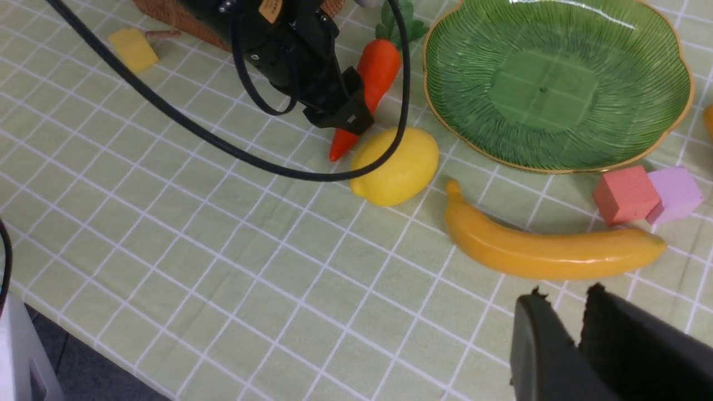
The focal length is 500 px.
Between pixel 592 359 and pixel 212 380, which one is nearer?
pixel 592 359

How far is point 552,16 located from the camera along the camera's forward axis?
544 millimetres

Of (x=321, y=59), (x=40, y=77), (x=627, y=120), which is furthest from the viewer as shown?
(x=40, y=77)

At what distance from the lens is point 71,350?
1.242 metres

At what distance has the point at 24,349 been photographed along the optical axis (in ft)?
1.638

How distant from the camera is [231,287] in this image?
462 millimetres

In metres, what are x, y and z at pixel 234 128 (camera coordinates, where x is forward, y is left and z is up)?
(0.547, 0.143, 0.087)

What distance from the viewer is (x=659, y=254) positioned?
0.413 metres

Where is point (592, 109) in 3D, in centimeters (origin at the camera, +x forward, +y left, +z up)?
(50.4, -22.3, 9.9)

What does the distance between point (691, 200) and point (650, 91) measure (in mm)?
135

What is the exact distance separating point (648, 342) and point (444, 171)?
0.409 m

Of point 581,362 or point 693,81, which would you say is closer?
point 581,362

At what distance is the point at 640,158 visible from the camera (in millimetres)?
474

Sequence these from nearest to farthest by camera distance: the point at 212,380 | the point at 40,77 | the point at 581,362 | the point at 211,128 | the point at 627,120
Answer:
the point at 581,362
the point at 212,380
the point at 627,120
the point at 211,128
the point at 40,77

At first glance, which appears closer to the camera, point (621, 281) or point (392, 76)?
point (621, 281)

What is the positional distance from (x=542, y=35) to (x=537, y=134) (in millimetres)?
127

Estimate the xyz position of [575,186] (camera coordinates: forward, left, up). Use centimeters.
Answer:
(46.8, -19.2, 2.1)

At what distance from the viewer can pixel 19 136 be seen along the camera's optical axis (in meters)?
0.578

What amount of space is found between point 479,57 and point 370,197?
212mm

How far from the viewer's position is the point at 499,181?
0.480 meters

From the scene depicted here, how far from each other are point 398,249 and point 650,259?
20.7 cm

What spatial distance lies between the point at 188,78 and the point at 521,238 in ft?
1.362

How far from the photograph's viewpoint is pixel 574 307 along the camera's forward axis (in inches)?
16.44
